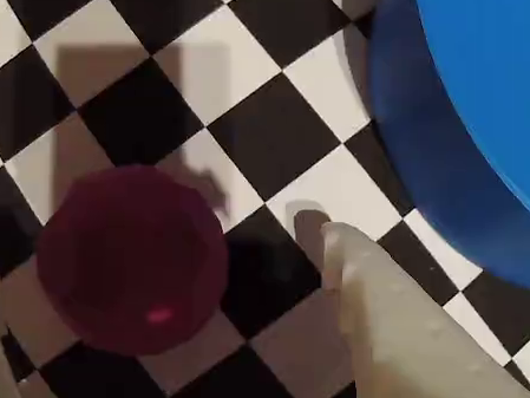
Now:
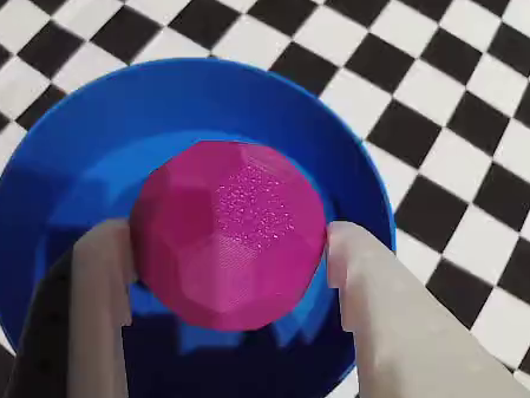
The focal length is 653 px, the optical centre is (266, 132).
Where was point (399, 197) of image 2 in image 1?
out of view
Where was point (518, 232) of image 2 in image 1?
out of view
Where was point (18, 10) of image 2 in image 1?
out of view
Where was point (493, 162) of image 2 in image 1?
out of view
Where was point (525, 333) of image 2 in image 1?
out of view
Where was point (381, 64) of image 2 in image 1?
out of view
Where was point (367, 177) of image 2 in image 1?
out of view
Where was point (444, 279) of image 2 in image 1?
out of view
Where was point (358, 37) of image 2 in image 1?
out of view
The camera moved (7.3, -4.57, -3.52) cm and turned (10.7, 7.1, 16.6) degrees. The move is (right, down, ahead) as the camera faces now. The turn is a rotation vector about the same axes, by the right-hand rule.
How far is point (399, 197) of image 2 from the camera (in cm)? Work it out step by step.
Same point in image 1: out of view, so can't triangulate
Depth ≈ 19.8 cm
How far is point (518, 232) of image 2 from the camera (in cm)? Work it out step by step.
Same point in image 1: out of view, so can't triangulate
Depth ≈ 19.3 cm
